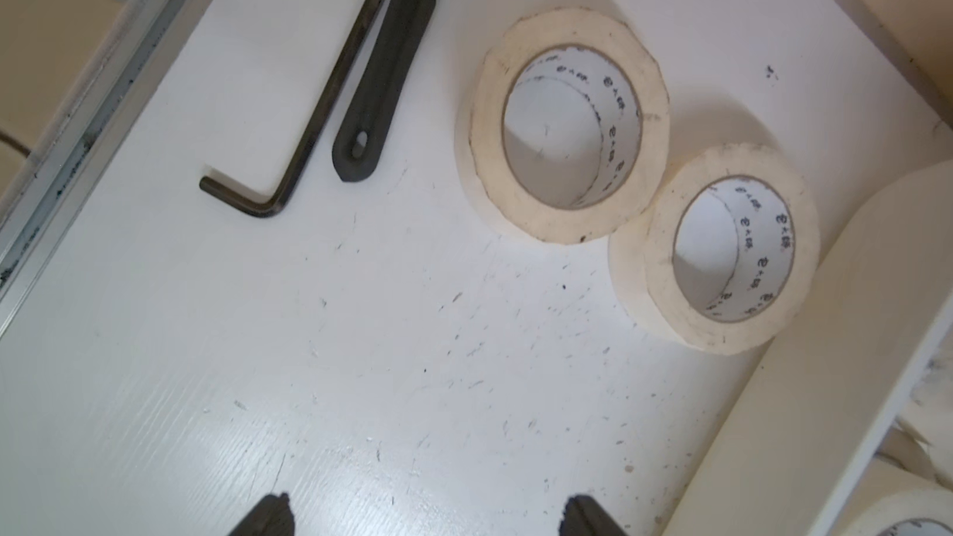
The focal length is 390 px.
1. Would a gripper moving from the tape roll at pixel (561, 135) to the green-handled metal implement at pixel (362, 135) need to go rightward in the frame?
no
2. Which direction, left or right, would the tape roll travel in this view if relocated to the gripper's other side?
left
